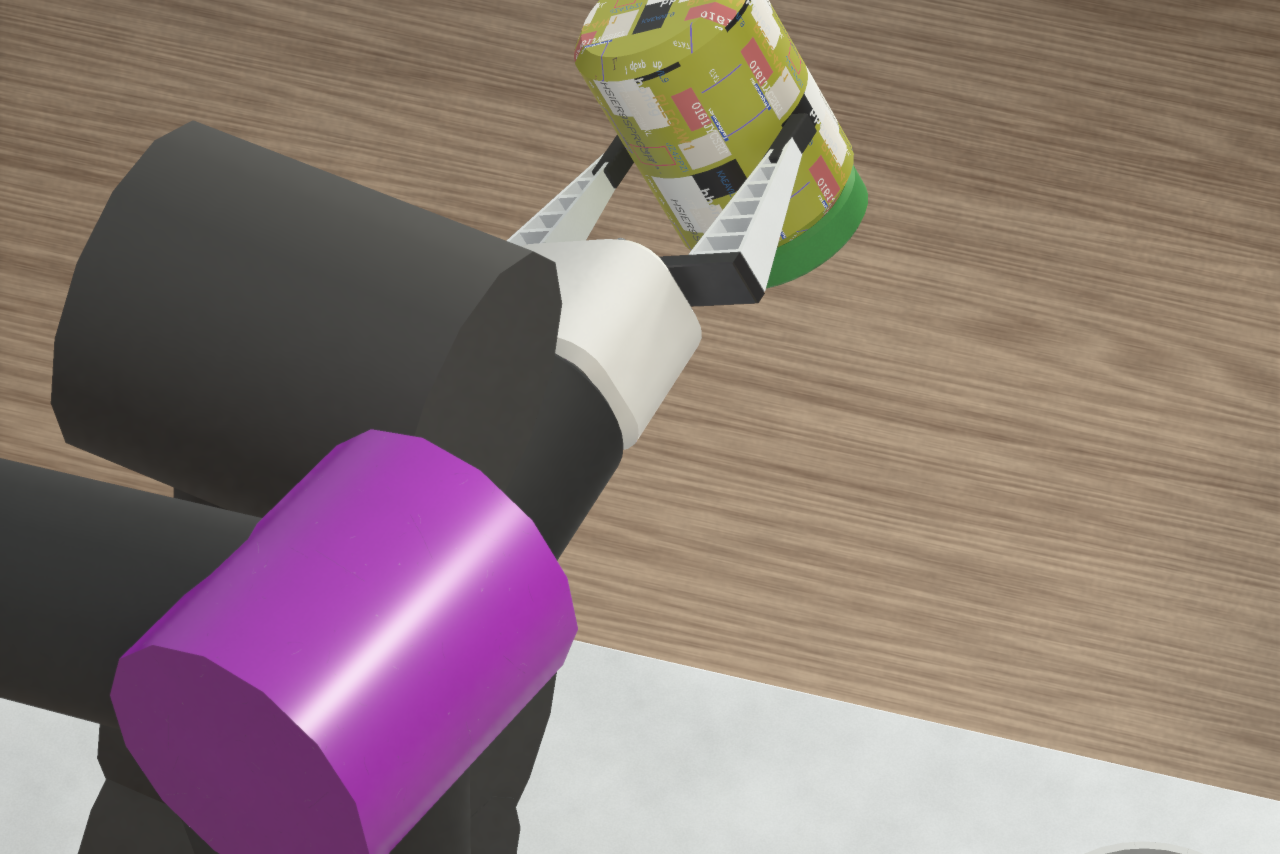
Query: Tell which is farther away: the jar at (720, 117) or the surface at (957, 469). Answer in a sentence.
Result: The surface at (957, 469) lies farther out.
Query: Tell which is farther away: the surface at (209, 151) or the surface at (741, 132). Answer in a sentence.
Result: The surface at (741, 132) lies farther out.
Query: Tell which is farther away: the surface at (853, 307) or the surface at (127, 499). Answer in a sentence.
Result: The surface at (853, 307) lies farther out.
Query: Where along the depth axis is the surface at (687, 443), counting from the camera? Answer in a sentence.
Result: The camera is 279 centimeters from the surface at (687, 443).
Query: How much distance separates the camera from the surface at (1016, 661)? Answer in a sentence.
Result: It's 268 centimeters away.
